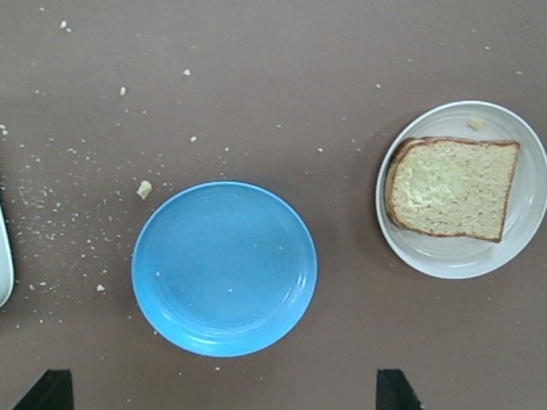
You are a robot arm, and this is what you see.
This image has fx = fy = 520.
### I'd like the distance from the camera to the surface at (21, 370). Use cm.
57.5 cm

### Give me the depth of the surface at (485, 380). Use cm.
64.0 cm

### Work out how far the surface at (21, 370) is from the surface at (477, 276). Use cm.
53.2 cm

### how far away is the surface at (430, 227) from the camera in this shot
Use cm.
57.0 cm

